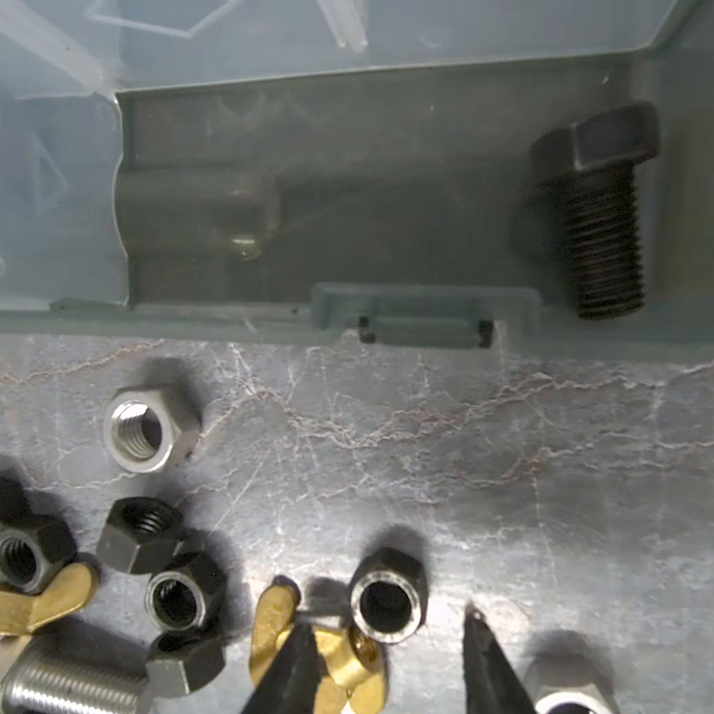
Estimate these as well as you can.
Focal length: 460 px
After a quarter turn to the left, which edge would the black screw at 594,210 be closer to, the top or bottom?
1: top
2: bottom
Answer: 1
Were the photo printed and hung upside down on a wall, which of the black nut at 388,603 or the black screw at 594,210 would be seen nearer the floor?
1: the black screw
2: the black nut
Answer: 1
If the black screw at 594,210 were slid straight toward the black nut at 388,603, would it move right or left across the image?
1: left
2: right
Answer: 1
